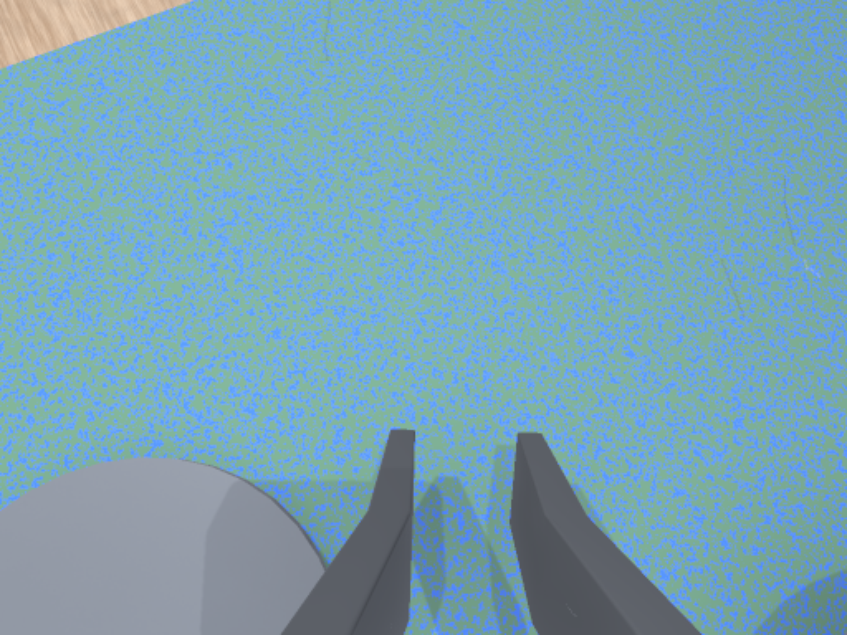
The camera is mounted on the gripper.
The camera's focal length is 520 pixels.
Please report the left/right offset of the spot at pixel x=531, y=162 from the gripper.
[A] right: 2 cm
[B] left: 2 cm
A
what's the side-to-side gap from the fingers to the spot at pixel x=186, y=190
[A] left: 8 cm
[B] right: 8 cm
A
What advance is still needed to bring the fingertips level with the spot at pixel x=186, y=190?
[A] 5 cm
[B] 10 cm
[C] 1 cm
[D] 2 cm
A
